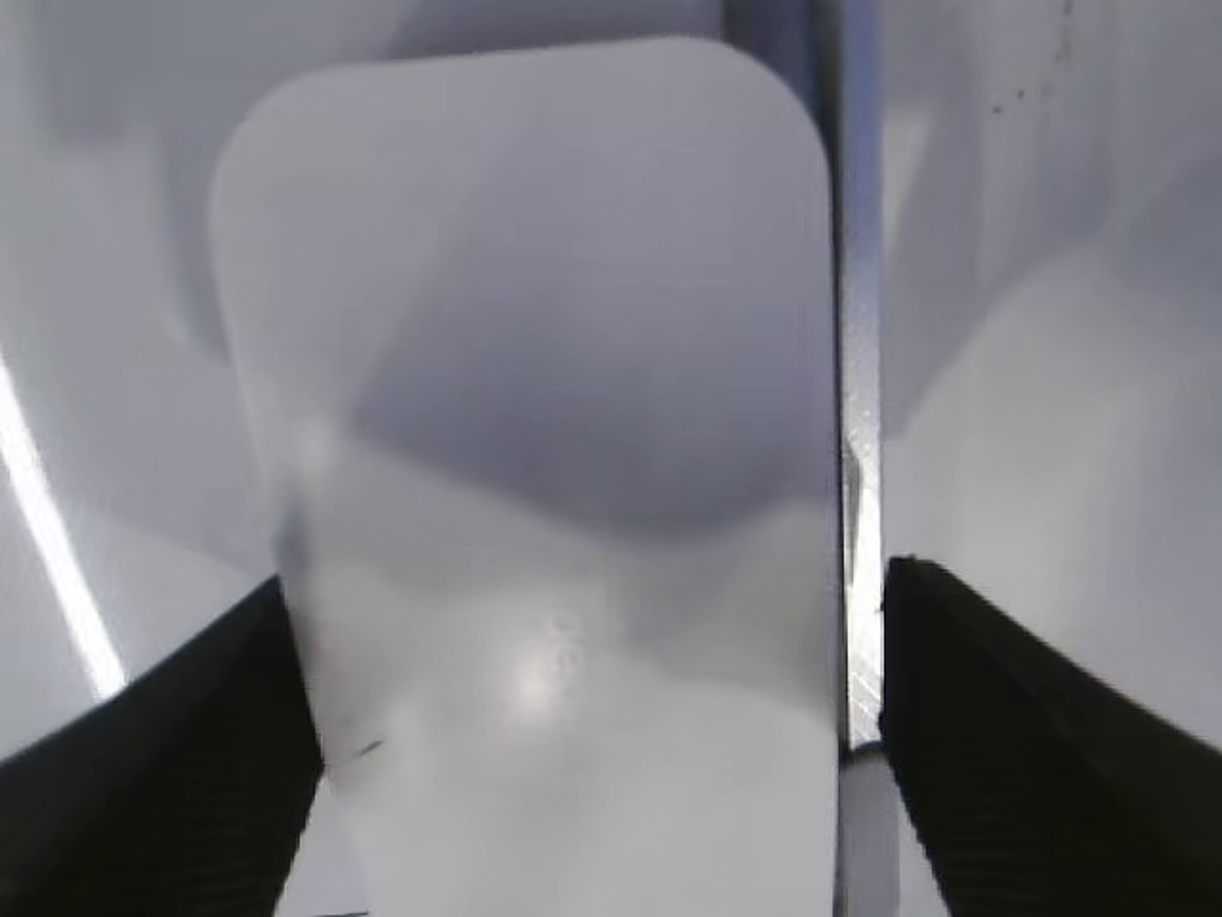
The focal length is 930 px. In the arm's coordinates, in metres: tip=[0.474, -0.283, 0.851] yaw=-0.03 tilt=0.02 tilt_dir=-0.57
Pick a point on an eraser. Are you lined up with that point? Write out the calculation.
Eraser: at (537, 423)
Where the gripper would land: (606, 620)
Offset right in the image ~ -0.007 m
Offset up in the image ~ 0.034 m
Image right, in the arm's axes = (cos(yaw), sin(yaw)) = (cos(-0.03), sin(-0.03)) = (1.000, -0.030)
Image up, in the arm's axes = (-sin(yaw), cos(yaw)) = (0.030, 1.000)
Move = offset right * image right + offset up * image up = -0.007 * (1.000, -0.030) + 0.034 * (0.030, 1.000) = (-0.006, 0.034) m
Goal = tip + move = (0.474, -0.283) + (-0.006, 0.034) = (0.468, -0.249) m
Length of the move = sqrt((-0.006)**2 + 0.034**2) = 0.035 m
Lined up (within 0.02 m)? 0.035 >= 0.02, so no
